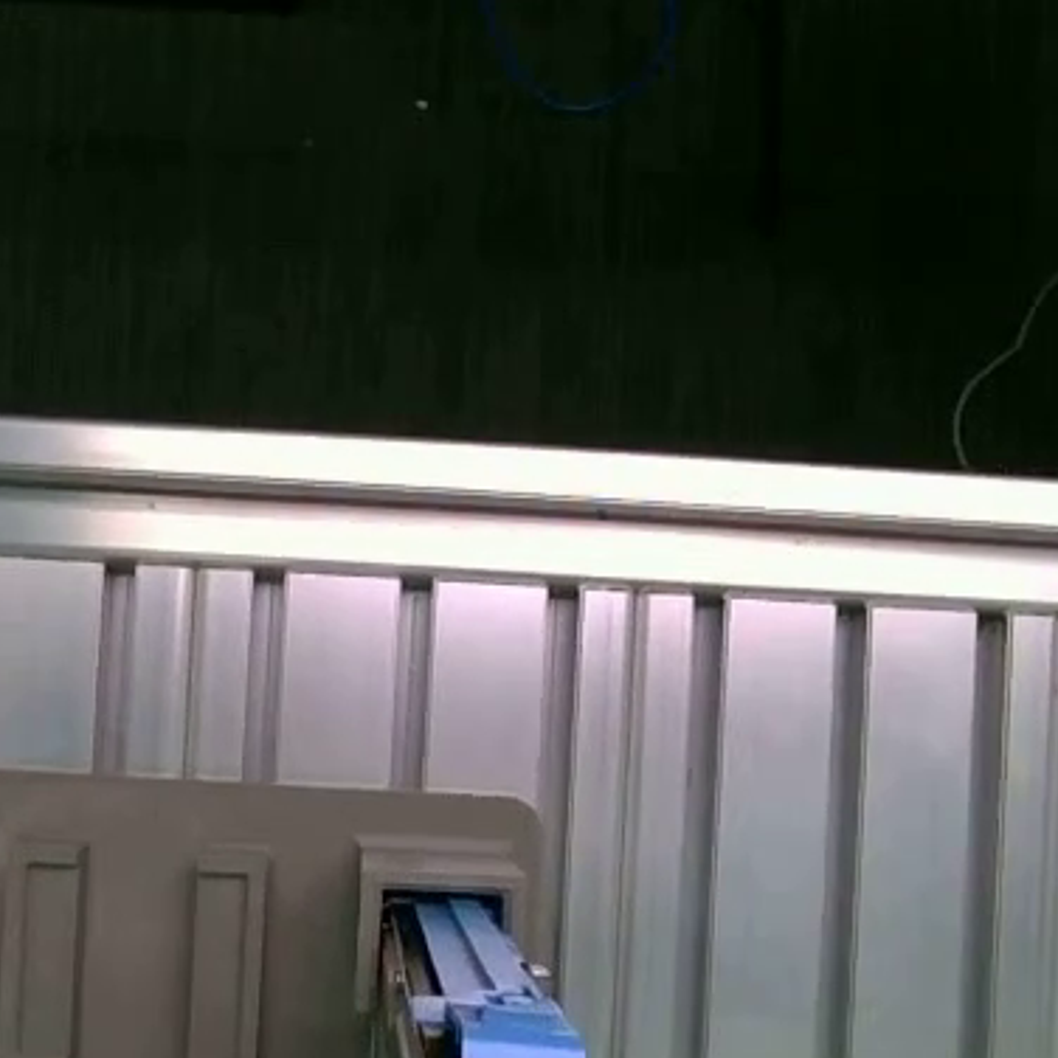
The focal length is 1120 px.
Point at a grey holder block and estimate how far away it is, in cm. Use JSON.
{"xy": [232, 876], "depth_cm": 28.1}
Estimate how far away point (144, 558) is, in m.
0.298
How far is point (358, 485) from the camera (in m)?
0.296
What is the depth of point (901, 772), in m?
0.304
